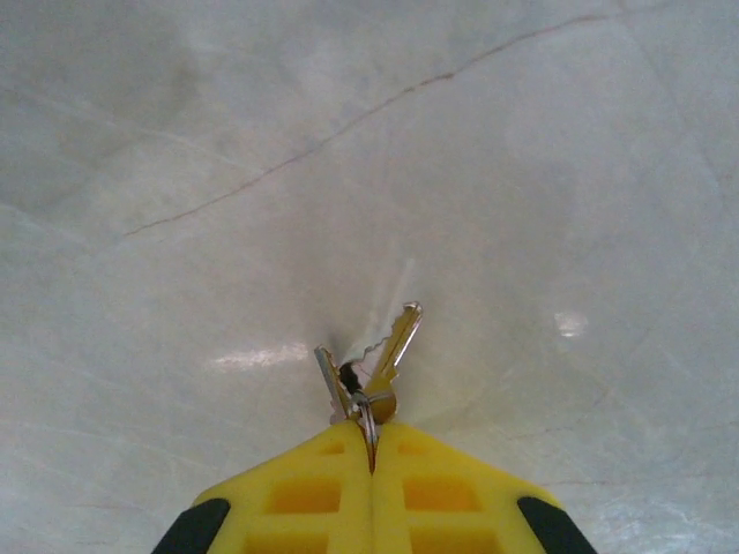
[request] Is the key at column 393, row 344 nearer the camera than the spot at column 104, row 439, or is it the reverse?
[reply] The key at column 393, row 344
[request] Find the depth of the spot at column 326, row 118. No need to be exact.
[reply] Approximately 3 inches
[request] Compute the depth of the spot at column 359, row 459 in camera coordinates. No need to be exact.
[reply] Approximately 3 inches
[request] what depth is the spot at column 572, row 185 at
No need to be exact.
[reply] Approximately 3 inches
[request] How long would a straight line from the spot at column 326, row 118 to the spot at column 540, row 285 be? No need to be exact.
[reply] Approximately 2 inches
